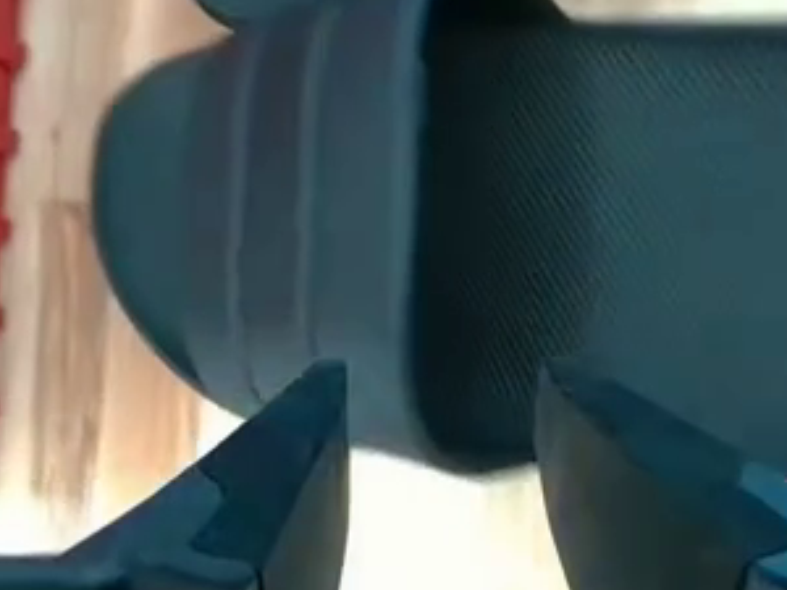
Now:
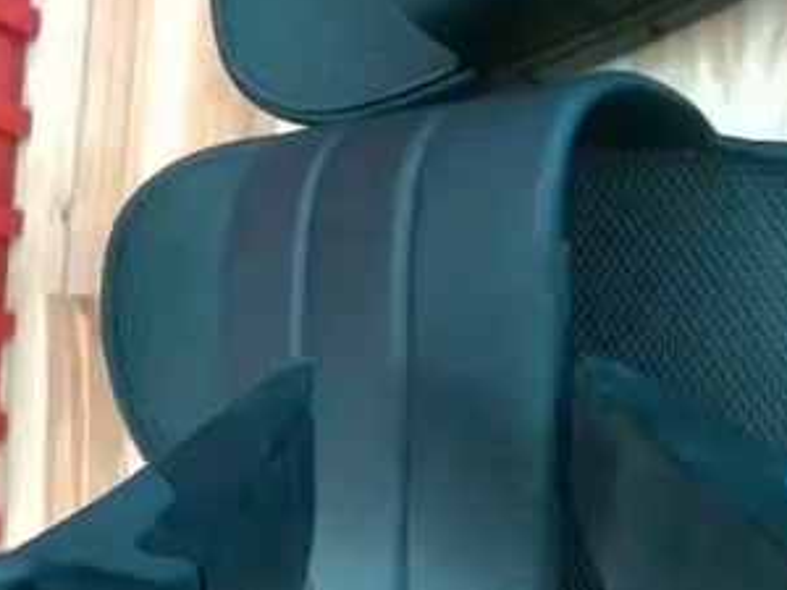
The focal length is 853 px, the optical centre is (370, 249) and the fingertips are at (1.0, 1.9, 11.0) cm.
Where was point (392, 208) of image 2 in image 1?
[301, 93]
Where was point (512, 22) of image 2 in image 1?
out of view
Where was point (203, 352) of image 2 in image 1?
[171, 240]
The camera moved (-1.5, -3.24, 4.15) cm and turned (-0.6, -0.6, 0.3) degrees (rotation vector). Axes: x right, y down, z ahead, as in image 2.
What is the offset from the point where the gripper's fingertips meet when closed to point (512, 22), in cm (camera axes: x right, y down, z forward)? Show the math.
In image 1: out of view, so can't triangulate
Estimated depth ~ 14.4 cm
Right of the camera = (x - centre x) * depth / focal length = (512 - 370) * 14.4 / 853 = 2.4 cm
Down from the camera = (y - centre y) * depth / focal length = (22 - 249) * 14.4 / 853 = -3.8 cm
From the fingertips = (right, down, depth) - fingertips = (2.4, -3.8, 14.4) - (1.0, 1.9, 11.0) = (1.4, -5.7, 3.4) cm
If I closed now, would that point be between the fingertips? no
